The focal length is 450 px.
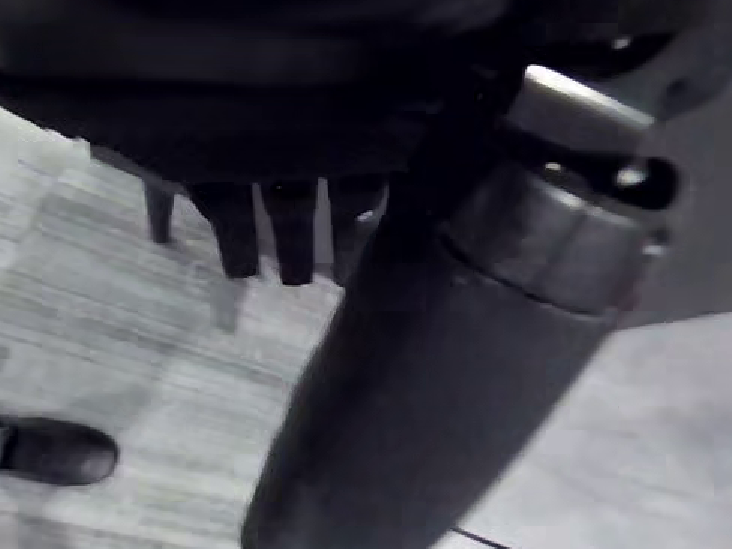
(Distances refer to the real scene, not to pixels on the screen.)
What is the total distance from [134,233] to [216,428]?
27.9 centimetres

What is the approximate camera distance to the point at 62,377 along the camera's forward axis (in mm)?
520

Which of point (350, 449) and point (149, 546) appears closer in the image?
point (350, 449)

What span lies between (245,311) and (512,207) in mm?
608

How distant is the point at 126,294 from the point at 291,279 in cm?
48.0

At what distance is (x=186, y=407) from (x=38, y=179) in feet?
1.119

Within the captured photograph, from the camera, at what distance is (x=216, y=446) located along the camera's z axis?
0.574 meters

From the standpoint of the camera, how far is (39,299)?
0.531 m

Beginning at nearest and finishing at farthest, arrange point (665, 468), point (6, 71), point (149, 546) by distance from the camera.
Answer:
point (6, 71) → point (665, 468) → point (149, 546)

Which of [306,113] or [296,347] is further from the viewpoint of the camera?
[296,347]

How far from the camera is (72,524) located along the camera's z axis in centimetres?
49.2

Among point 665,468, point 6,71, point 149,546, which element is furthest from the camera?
point 149,546

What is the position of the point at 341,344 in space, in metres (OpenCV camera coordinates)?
(-0.004, 0.012, 0.075)

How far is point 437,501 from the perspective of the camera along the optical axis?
0.250 ft

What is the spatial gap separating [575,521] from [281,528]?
1.275ft

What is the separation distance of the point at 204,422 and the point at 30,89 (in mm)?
579

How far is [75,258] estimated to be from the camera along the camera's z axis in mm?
558

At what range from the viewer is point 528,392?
2.57 inches

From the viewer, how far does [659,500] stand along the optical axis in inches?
13.03

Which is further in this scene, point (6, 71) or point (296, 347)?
point (296, 347)

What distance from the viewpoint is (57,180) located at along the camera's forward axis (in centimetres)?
57.3

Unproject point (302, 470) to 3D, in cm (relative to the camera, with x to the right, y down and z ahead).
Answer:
(-1.2, 3.6, 8.1)

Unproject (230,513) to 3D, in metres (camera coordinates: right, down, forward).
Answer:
(-0.177, 0.310, 0.563)
